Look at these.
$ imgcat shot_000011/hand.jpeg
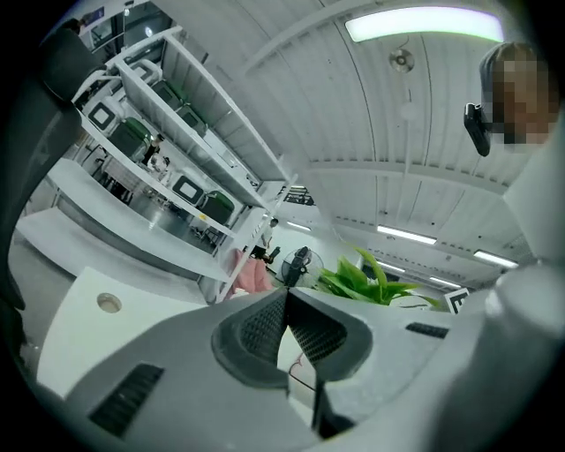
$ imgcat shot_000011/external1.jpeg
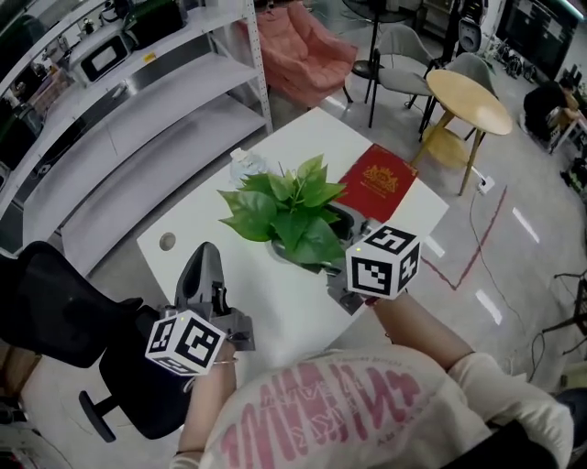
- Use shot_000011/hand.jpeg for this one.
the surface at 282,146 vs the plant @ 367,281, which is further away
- The surface at 282,146.
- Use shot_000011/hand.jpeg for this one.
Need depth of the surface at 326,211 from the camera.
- 3.47 meters.
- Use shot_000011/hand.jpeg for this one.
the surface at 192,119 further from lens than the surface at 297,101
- No.
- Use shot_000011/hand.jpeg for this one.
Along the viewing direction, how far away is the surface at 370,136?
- 1.41 meters.
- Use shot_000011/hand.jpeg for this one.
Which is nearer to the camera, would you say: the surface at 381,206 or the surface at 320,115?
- The surface at 320,115.
